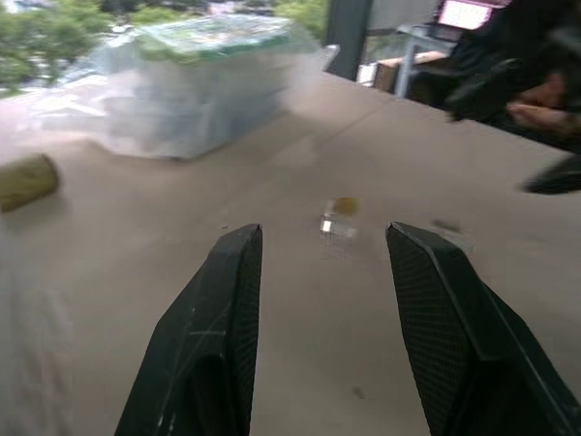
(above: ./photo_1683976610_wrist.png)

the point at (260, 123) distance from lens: 49 centimeters
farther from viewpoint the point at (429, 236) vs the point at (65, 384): the point at (65, 384)
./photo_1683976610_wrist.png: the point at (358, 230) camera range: 35 centimeters
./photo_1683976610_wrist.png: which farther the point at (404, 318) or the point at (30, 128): the point at (30, 128)
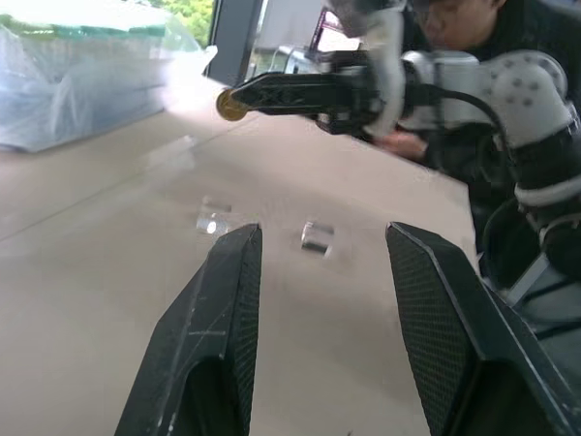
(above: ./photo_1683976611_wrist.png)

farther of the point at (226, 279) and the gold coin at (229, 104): the gold coin at (229, 104)
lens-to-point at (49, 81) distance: 32 centimeters
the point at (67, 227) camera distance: 29 centimeters
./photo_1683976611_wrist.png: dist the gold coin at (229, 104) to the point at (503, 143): 21 centimeters
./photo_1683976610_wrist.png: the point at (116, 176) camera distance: 38 centimeters
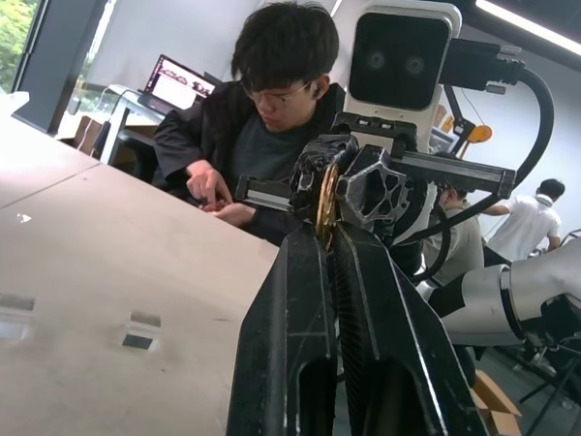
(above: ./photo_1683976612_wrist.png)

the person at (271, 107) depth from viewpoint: 87 centimeters
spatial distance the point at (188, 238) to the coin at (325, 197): 49 centimeters
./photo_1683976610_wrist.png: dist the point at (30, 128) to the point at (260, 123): 26 centimeters
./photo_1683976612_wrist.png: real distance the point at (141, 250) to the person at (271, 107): 52 centimeters
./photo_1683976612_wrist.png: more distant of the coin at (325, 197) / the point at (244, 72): the point at (244, 72)
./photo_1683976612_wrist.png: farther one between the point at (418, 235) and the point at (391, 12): the point at (418, 235)
